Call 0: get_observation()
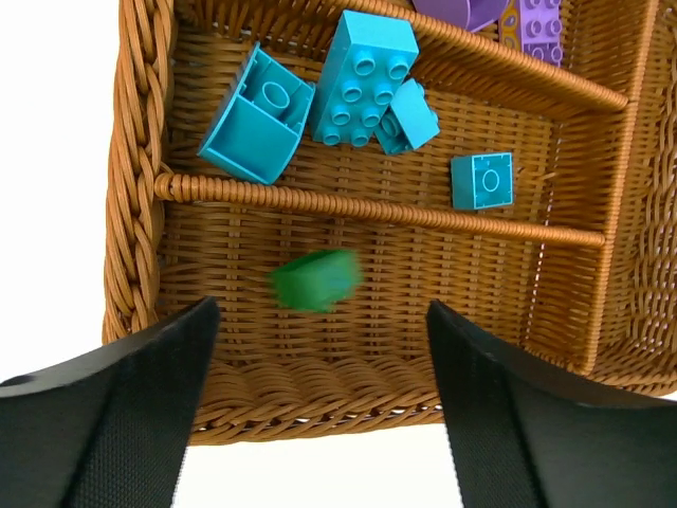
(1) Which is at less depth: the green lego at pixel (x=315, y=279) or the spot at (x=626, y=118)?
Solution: green lego at pixel (x=315, y=279)
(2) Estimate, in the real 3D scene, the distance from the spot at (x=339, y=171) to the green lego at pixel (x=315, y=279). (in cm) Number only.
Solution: 6.9
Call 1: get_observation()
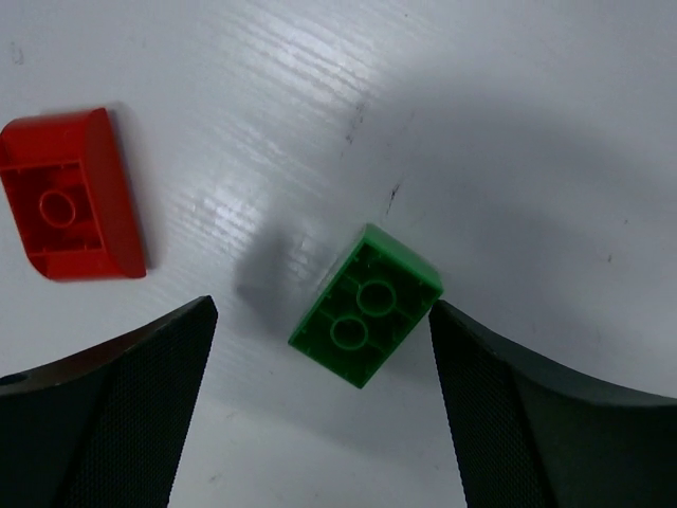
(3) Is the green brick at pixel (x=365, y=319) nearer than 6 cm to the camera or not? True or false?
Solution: False.
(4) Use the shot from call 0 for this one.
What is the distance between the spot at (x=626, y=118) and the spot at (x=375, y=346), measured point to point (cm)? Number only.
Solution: 19.8
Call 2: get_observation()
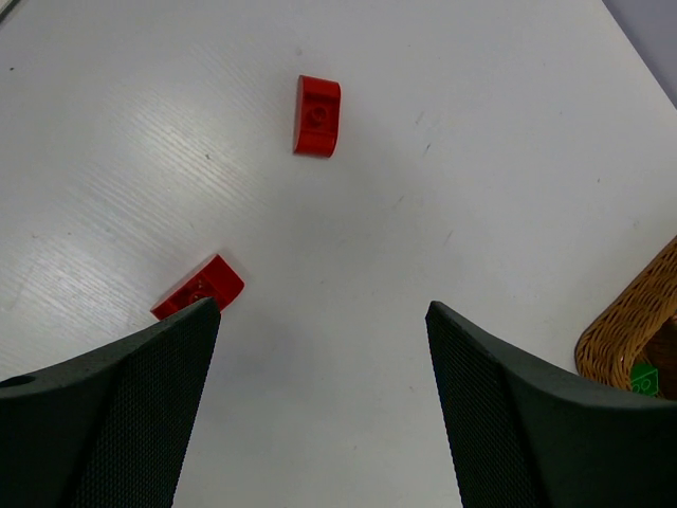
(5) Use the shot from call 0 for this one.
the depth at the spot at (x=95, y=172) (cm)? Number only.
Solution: 19.4
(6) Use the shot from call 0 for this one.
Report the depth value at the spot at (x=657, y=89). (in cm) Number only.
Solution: 31.7
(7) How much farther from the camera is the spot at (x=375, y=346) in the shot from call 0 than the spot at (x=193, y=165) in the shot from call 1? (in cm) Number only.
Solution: 10.2
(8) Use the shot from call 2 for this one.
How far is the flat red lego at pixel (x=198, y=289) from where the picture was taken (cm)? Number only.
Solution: 29.5
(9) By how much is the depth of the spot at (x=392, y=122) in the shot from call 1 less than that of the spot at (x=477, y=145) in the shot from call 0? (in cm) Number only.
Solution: 12.2
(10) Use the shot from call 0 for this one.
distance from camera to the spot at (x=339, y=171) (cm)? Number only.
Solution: 22.9
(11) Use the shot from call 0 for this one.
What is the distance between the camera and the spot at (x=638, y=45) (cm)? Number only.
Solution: 23.7
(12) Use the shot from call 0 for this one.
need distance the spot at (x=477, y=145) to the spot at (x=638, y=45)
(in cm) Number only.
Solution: 10.3
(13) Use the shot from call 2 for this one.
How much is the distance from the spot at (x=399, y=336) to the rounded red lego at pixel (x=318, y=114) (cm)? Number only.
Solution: 21.2
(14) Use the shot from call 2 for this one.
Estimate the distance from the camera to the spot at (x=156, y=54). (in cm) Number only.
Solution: 30.2
